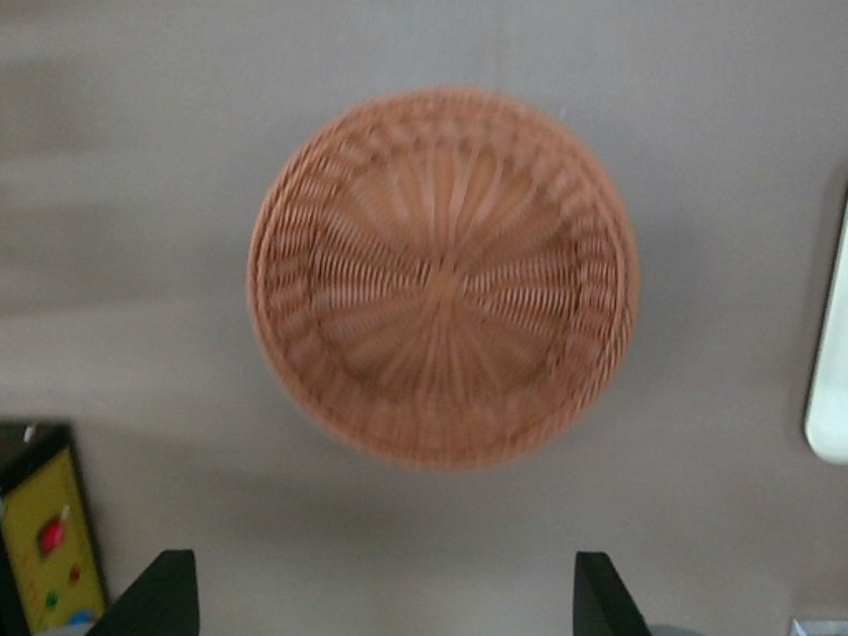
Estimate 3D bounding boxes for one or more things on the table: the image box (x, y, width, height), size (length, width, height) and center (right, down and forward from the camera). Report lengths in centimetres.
round wicker basket: [248, 88, 391, 381]; [28.3, 28.3, 6.0]; [1.6, -2.4, 51.1] cm

